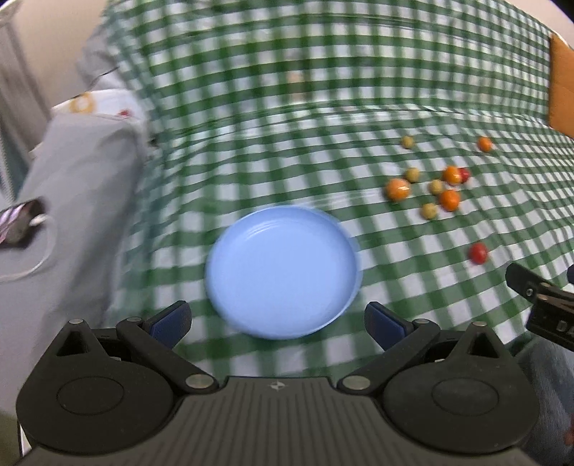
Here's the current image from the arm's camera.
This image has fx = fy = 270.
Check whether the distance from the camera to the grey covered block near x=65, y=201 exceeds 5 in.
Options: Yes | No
Yes
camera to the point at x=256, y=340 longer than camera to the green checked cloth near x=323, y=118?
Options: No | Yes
No
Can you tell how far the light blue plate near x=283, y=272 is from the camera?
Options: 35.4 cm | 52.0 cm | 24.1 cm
35.4 cm
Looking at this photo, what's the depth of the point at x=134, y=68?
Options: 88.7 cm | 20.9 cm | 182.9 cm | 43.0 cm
43.0 cm
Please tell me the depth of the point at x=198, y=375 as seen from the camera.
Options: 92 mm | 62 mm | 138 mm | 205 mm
62 mm
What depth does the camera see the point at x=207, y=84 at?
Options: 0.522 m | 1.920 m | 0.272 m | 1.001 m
0.522 m
